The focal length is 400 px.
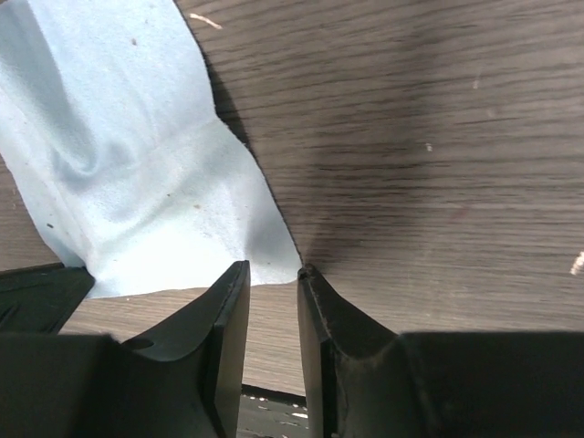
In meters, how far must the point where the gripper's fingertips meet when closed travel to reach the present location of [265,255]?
0.007

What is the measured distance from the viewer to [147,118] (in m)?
0.132

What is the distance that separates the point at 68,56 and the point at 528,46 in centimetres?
13.4

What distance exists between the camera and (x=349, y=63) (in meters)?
0.102

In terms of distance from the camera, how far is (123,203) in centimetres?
15.6

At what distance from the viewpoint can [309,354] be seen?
0.099m

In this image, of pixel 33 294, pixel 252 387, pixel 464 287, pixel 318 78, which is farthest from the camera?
pixel 252 387

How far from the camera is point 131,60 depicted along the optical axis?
0.122 metres

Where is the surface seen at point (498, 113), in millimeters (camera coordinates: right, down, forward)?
(50, -26, 97)

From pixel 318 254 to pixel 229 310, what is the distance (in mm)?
54

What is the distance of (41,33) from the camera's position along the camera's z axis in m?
0.127

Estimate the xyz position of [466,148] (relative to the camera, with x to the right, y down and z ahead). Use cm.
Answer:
(4.6, -1.8, 10.4)

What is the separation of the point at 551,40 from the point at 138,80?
11.2 centimetres

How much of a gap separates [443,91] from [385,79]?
0.048 ft

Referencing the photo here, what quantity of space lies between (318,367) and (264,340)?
0.115 m

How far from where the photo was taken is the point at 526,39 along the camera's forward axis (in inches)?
3.43

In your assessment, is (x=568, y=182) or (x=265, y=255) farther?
(x=265, y=255)

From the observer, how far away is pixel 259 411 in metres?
0.224

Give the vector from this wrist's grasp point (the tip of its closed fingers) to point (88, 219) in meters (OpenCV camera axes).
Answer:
(-0.079, -0.020, 0.016)

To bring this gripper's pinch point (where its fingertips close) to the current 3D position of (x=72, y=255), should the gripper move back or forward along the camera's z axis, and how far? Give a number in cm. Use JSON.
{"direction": "forward", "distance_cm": 4.3}

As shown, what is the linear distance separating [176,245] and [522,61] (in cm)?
13.3

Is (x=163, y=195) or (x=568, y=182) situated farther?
(x=163, y=195)

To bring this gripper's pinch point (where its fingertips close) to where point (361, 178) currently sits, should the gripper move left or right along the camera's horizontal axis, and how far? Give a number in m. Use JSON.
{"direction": "right", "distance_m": 0.029}

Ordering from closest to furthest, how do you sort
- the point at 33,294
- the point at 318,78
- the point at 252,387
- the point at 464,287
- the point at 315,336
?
the point at 315,336
the point at 318,78
the point at 464,287
the point at 33,294
the point at 252,387

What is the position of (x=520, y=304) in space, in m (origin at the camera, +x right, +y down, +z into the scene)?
(0.072, 0.027, 0.126)

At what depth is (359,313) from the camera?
0.095 m

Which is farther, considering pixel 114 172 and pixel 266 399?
pixel 266 399
